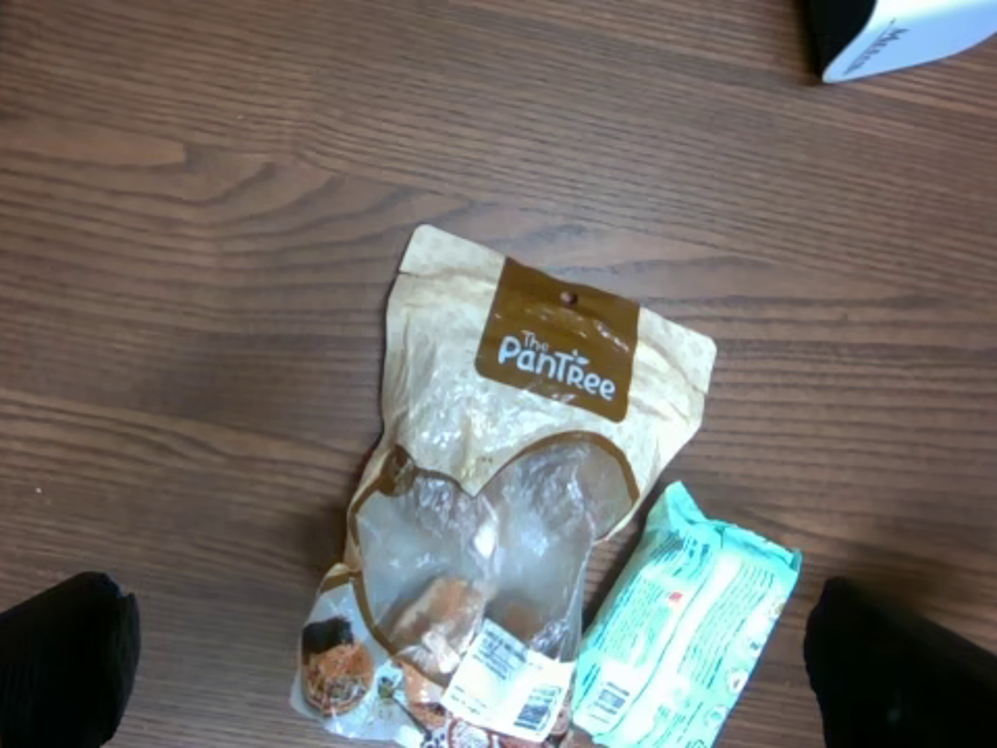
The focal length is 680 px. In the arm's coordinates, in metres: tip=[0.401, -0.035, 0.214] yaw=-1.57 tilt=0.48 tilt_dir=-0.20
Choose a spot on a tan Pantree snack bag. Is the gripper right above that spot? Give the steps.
Tan Pantree snack bag: at (547, 381)
Going straight down, the gripper lands at: (401, 459)
Offset right in the image: about 0.060 m
Offset up in the image: about 0.033 m
Image right, in the arm's axes = (cos(yaw), sin(yaw)) = (cos(-1.57), sin(-1.57)) = (0.001, -1.000)
Image up, in the arm's axes = (-sin(yaw), cos(yaw)) = (1.000, 0.001)
Move = offset right * image right + offset up * image up = 0.060 * (0.001, -1.000) + 0.033 * (1.000, 0.001) = (0.033, -0.060) m
Target = tip + move = (0.401, -0.035) + (0.033, -0.060) = (0.434, -0.095) m
Distance to move = sqrt(0.033^2 + (-0.060)^2) = 0.068 m
Lined up (within 0.02 m)? 0.068 >= 0.02, so no
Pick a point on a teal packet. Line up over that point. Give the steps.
Teal packet: at (690, 611)
Going straight down, the gripper lands at: (401, 459)
Offset right in the image: about 0.130 m
Offset up in the image: about -0.069 m
Image right, in the arm's axes = (cos(yaw), sin(yaw)) = (cos(-1.57), sin(-1.57)) = (0.001, -1.000)
Image up, in the arm's axes = (-sin(yaw), cos(yaw)) = (1.000, 0.001)
Move = offset right * image right + offset up * image up = 0.130 * (0.001, -1.000) + (-0.069) * (1.000, 0.001) = (-0.069, -0.130) m
Target = tip + move = (0.401, -0.035) + (-0.069, -0.130) = (0.332, -0.165) m
Distance to move = sqrt((-0.069)^2 + (-0.130)^2) = 0.147 m
Lined up before the move (within 0.02 m)? 0.147 >= 0.02, so no
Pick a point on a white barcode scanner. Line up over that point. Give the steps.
White barcode scanner: at (875, 34)
Going straight down, the gripper lands at: (401, 459)
Offset right in the image: about 0.199 m
Offset up in the image: about 0.184 m
Image right, in the arm's axes = (cos(yaw), sin(yaw)) = (cos(-1.57), sin(-1.57)) = (0.001, -1.000)
Image up, in the arm's axes = (-sin(yaw), cos(yaw)) = (1.000, 0.001)
Move = offset right * image right + offset up * image up = 0.199 * (0.001, -1.000) + 0.184 * (1.000, 0.001) = (0.184, -0.199) m
Target = tip + move = (0.401, -0.035) + (0.184, -0.199) = (0.585, -0.234) m
Distance to move = sqrt(0.184^2 + (-0.199)^2) = 0.271 m
Lined up before the move (within 0.02 m)? 0.271 >= 0.02, so no
